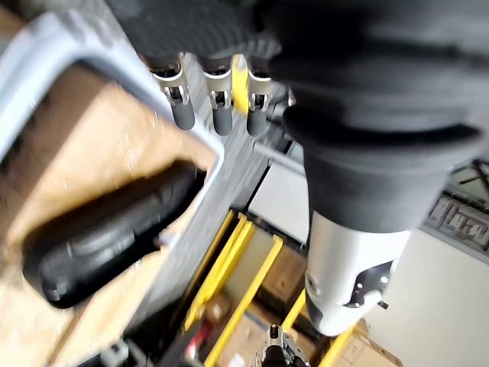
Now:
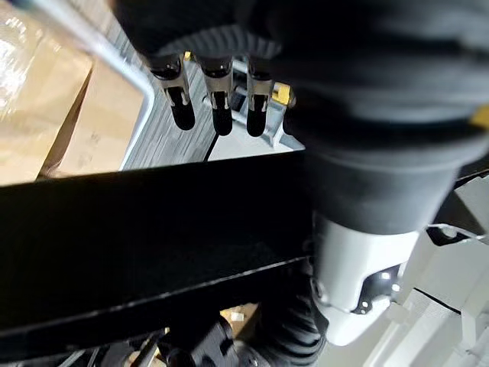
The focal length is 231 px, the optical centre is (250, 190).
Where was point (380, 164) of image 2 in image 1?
on the gripper
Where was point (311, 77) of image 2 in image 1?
on the gripper
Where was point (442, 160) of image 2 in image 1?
on the gripper
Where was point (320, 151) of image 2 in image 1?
on the gripper
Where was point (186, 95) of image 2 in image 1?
on the gripper
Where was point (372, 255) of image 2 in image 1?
on the gripper
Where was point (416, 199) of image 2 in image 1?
on the gripper
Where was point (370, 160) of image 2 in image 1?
on the gripper
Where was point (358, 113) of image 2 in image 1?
on the gripper
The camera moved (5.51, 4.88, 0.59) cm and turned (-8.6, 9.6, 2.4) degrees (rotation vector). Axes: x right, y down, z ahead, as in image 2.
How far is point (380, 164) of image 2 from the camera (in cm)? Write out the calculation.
In image 1: it moves with the camera, so can't triangulate
Depth by eye ≈ 6.4 cm
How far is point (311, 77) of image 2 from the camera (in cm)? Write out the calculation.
In image 1: it moves with the camera, so can't triangulate
Depth by eye ≈ 6.2 cm
